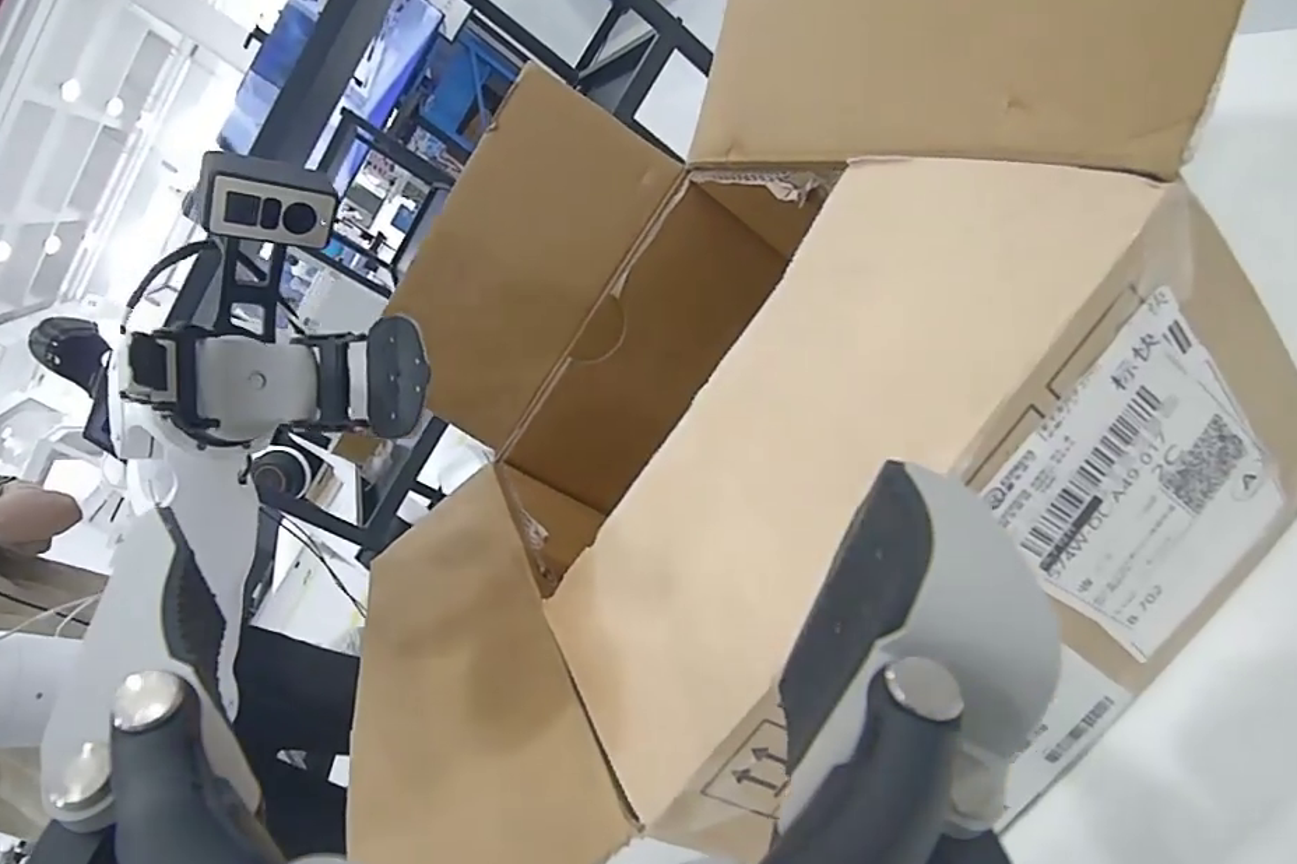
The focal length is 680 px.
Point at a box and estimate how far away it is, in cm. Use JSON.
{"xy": [967, 67], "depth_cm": 21.4}
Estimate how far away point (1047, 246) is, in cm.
17.8
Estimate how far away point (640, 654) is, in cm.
24.1
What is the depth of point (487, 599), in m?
0.349
